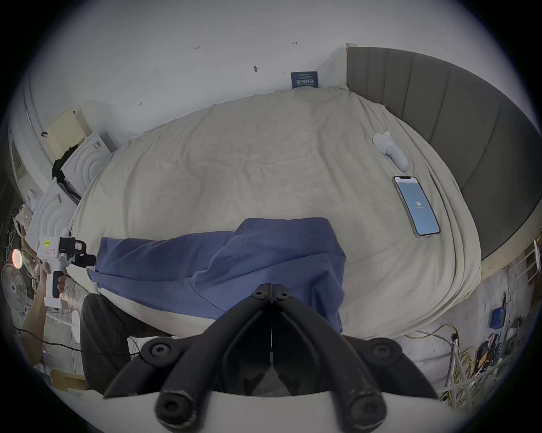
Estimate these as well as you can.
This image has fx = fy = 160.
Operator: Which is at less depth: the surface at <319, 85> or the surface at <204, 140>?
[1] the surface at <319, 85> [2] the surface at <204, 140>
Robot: 2
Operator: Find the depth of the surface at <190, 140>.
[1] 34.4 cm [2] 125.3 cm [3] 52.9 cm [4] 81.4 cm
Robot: 3
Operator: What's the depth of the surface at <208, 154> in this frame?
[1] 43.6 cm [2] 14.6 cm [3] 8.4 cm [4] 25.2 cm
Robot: 1
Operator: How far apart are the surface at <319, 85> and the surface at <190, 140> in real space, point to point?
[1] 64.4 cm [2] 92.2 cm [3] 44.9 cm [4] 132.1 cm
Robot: 2
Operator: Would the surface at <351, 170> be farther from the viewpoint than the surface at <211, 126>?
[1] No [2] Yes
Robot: 1
